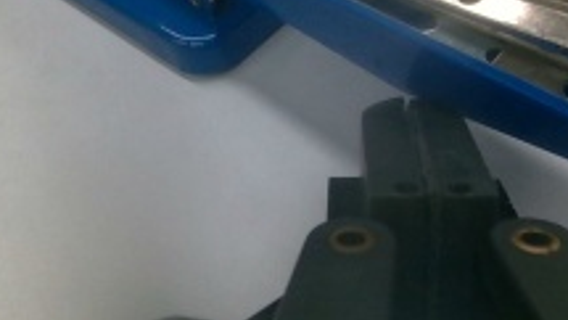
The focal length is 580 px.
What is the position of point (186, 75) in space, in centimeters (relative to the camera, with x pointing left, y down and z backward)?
(2.3, -2.0, -14.0)

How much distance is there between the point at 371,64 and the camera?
91 mm

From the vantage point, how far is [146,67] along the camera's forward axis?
143 mm

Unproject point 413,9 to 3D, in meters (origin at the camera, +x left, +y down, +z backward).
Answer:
(-0.023, -0.027, -0.098)

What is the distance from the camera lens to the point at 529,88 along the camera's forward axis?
84 millimetres

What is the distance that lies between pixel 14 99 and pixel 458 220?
113mm

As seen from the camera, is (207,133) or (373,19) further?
(207,133)

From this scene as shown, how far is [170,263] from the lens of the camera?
117 mm

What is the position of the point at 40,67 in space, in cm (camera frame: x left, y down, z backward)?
(5.9, -2.3, -14.7)

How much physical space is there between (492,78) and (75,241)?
0.286 ft

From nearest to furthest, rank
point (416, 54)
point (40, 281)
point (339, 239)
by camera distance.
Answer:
point (339, 239) → point (416, 54) → point (40, 281)

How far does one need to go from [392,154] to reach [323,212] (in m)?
0.039

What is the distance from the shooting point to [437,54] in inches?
3.59

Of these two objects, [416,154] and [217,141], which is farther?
[217,141]

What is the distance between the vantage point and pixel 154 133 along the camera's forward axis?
5.23 inches

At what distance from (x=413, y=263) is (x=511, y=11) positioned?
4.5 centimetres

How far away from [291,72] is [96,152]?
1.84 inches

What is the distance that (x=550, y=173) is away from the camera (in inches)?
4.53

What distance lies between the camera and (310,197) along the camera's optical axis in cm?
12.0

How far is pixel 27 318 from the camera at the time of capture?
0.116m

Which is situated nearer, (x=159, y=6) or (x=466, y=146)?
(x=466, y=146)

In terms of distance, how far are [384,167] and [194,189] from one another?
0.185ft

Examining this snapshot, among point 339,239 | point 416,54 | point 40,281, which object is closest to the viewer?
point 339,239
